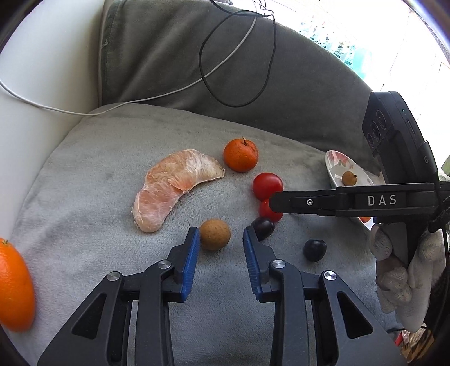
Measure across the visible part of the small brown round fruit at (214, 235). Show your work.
Actual span ≈ 2.4 cm
Edges: (213, 218), (216, 250)
Apparent span = √((216 − 213)² + (250 − 218)²) = 32 px
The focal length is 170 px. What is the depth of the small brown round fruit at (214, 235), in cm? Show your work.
Distance from the camera = focal length × actual span / apparent span = 170 × 2.4 / 32 = 12.8 cm
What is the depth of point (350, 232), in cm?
19.2
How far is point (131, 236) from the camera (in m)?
0.119
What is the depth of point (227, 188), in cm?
18.1
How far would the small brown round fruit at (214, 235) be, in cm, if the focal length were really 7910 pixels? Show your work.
Distance from the camera = focal length × actual span / apparent span = 7910 × 2.4 / 32 = 593.2 cm
